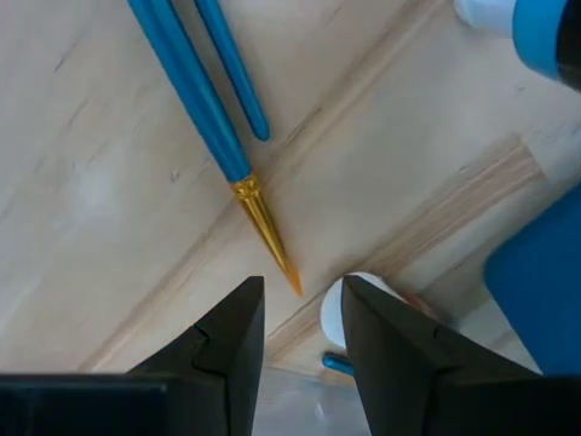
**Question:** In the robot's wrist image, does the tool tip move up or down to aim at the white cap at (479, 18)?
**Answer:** Up

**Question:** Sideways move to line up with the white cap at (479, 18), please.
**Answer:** Right by 1.4 in

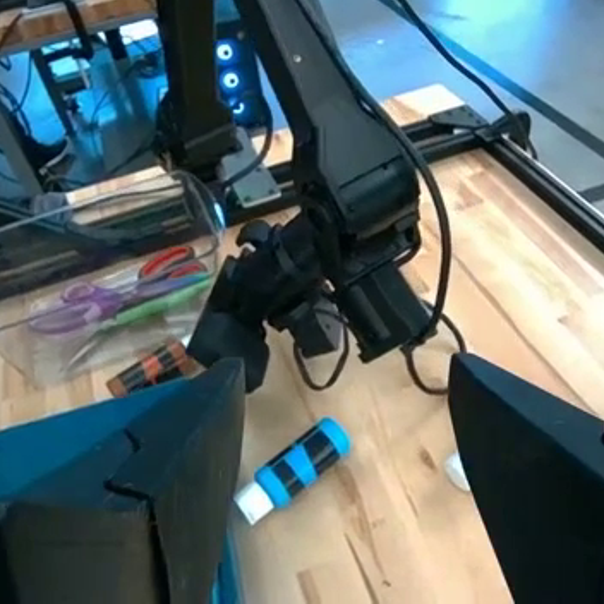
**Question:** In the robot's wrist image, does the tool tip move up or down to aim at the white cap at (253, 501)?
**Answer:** Down

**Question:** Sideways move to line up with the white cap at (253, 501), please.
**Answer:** Left by 2.0 in

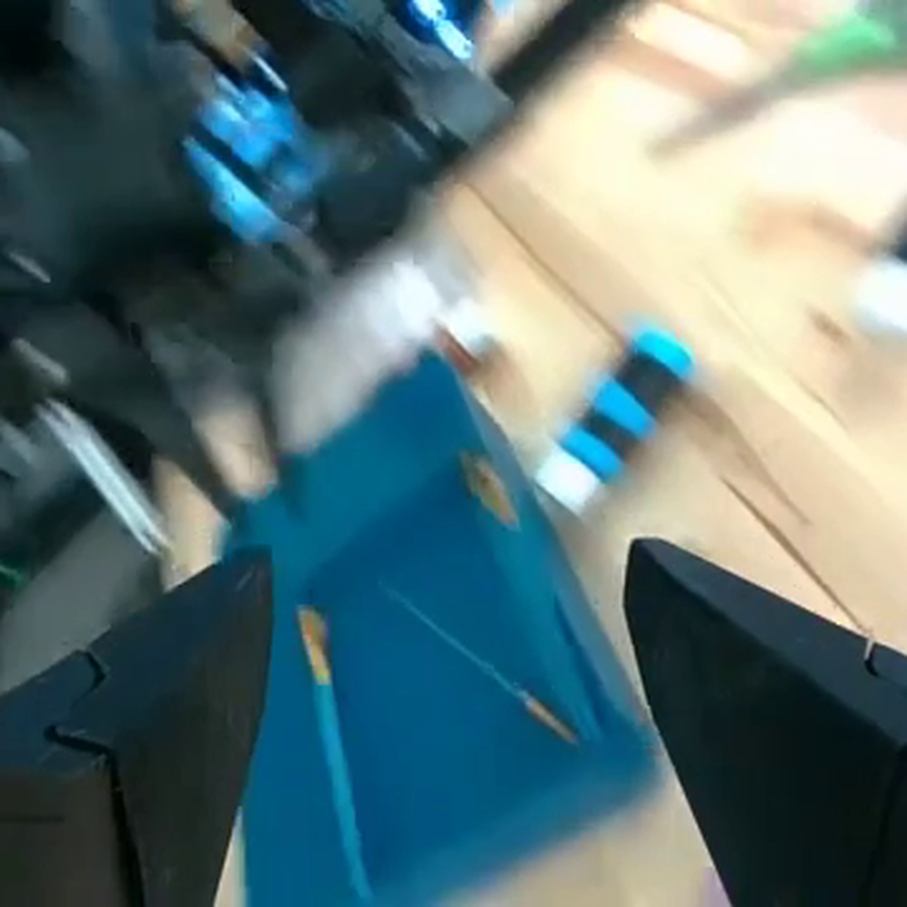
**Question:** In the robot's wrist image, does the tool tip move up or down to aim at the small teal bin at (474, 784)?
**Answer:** Down

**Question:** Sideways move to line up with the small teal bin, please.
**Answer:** Right by 1.1 in

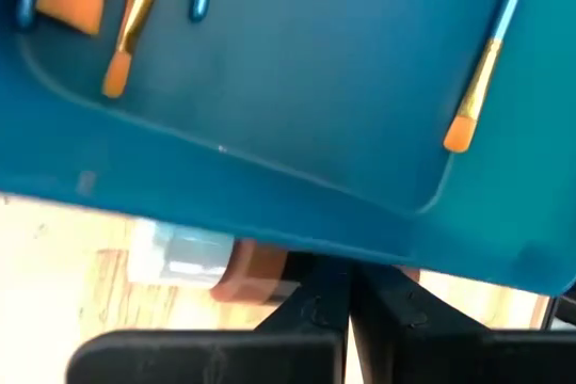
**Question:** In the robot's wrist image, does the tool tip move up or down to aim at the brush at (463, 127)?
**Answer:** Up

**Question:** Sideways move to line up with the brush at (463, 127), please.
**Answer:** Right by 2.0 in

